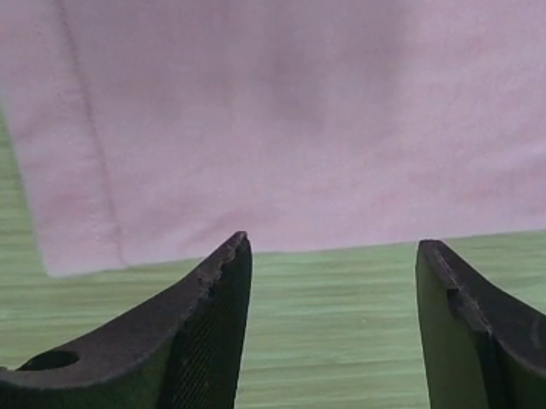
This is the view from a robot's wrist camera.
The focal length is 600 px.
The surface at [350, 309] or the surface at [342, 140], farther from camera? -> The surface at [350, 309].
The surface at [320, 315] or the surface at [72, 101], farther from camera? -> The surface at [320, 315].
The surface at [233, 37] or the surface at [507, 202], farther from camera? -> The surface at [507, 202].
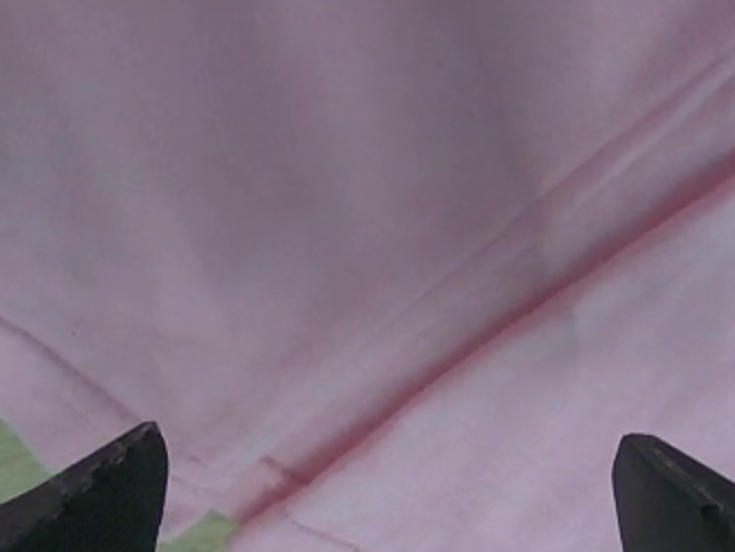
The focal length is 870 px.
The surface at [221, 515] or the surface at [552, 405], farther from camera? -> The surface at [221, 515].
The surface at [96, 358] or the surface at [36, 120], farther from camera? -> The surface at [96, 358].
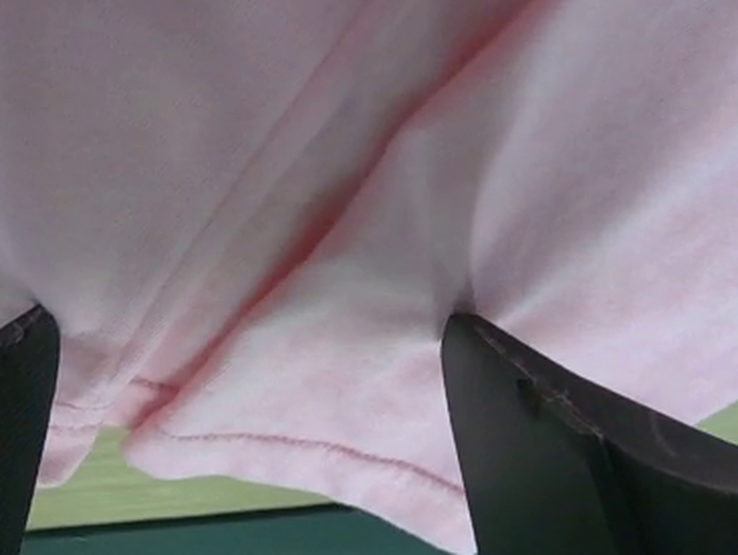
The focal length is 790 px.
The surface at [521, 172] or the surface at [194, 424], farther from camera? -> The surface at [194, 424].
